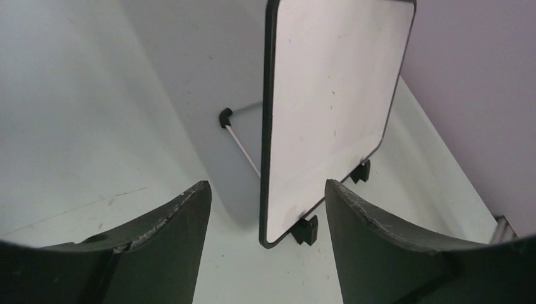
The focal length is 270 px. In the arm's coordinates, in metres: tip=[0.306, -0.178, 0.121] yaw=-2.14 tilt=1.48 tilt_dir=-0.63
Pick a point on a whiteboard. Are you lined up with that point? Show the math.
Whiteboard: at (335, 42)
Spot straight below the gripper: (194, 240)
Error right in the picture: about 0.048 m
Error up in the picture: about 0.133 m
Picture right, in the arm's axes = (cos(yaw), sin(yaw)) = (cos(-2.14), sin(-2.14)) = (-0.539, -0.842)
Picture up, in the arm's axes = (-sin(yaw), cos(yaw)) = (0.842, -0.539)
Move = error right * picture right + error up * picture up = 0.048 * (-0.539, -0.842) + 0.133 * (0.842, -0.539) = (0.086, -0.112) m
New position = tip + move = (0.306, -0.178) + (0.086, -0.112) = (0.392, -0.290) m
Distance to move = sqrt(0.086^2 + (-0.112)^2) = 0.141 m
Lined up (within 0.02 m)? 0.141 >= 0.02, so no
